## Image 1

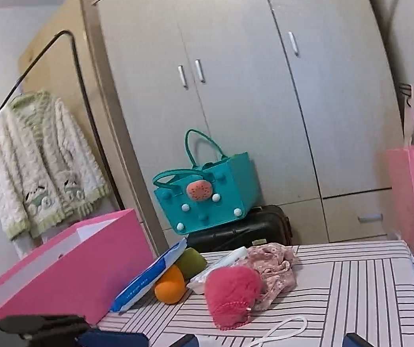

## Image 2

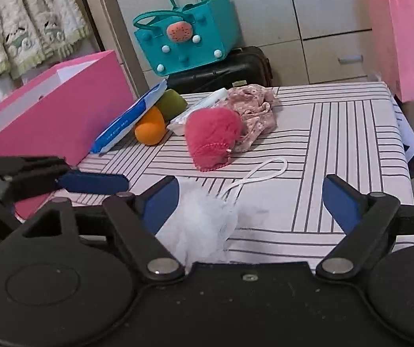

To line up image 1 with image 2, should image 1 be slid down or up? Up.
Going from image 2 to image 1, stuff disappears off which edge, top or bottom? Bottom.
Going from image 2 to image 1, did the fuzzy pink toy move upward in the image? No.
